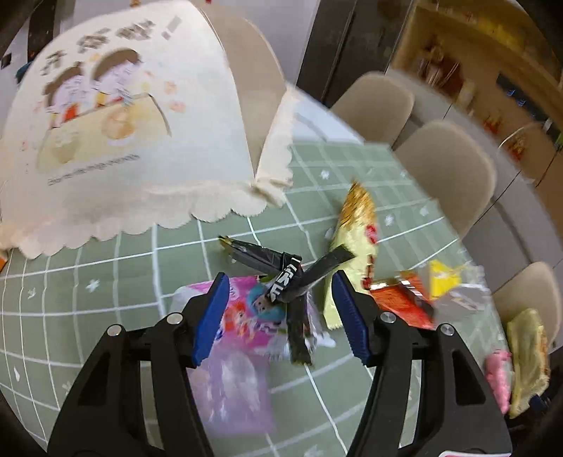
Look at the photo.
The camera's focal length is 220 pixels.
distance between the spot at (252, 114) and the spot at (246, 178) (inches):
7.1
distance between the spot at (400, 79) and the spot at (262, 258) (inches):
45.9
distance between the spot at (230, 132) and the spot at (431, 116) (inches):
39.1
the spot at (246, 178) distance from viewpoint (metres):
0.233
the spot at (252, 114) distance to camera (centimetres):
34.2
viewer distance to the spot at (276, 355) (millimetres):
140
